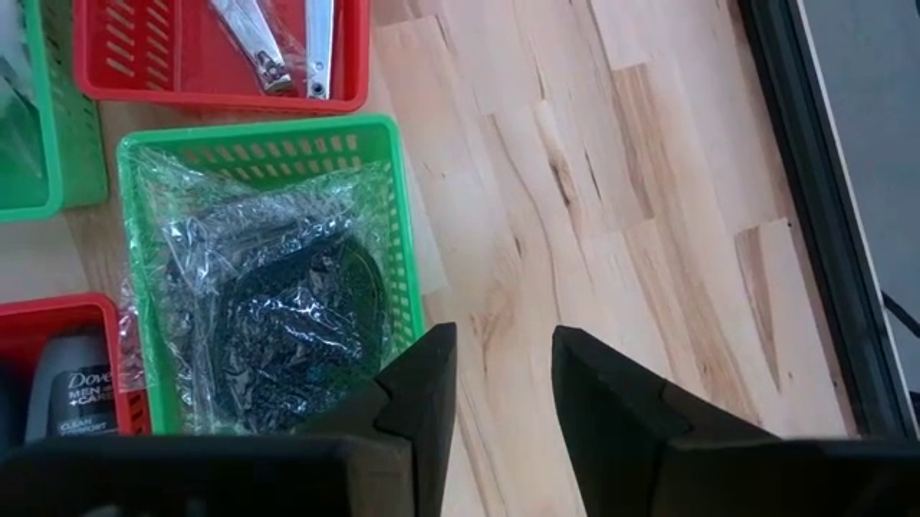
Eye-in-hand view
[request] Can you tell how far the back green basket at x=406, y=229 is from the camera?
A. 204 millimeters B. 308 millimeters C. 697 millimeters D. 463 millimeters
[reply] A. 204 millimeters
[request] What left-right shift would put the TCP in line with the back green basket at x=406, y=229?
A. right by 35 millimeters B. left by 35 millimeters
[reply] B. left by 35 millimeters
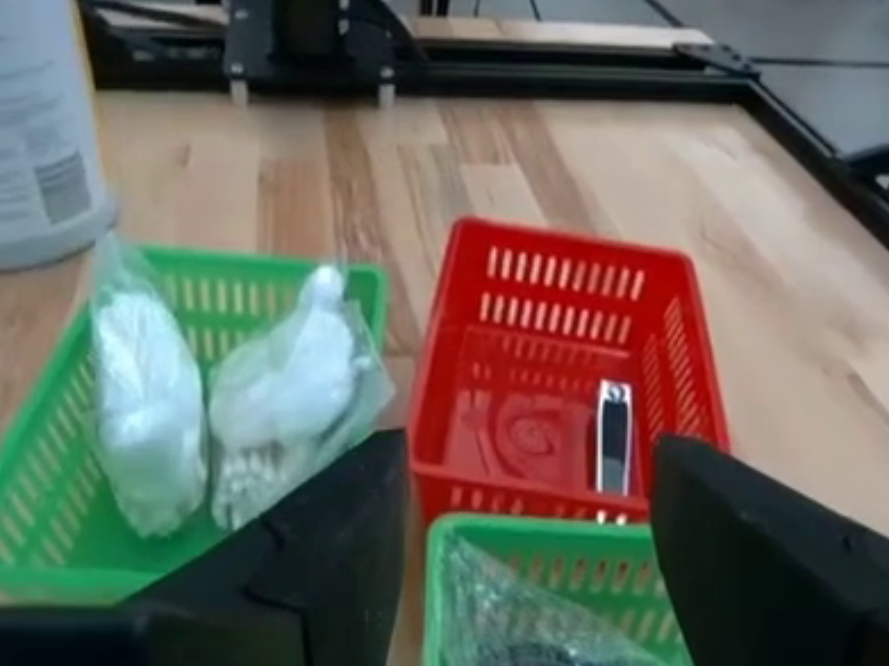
[request] Can you tell how far the baskets at x=560, y=362 is from the camera?
A. 1695 millimeters B. 365 millimeters C. 787 millimeters D. 170 millimeters
[reply] B. 365 millimeters
[request] What left-right shift would put the TCP in line with the baskets at x=560, y=362?
A. right by 39 millimeters B. left by 39 millimeters
[reply] A. right by 39 millimeters
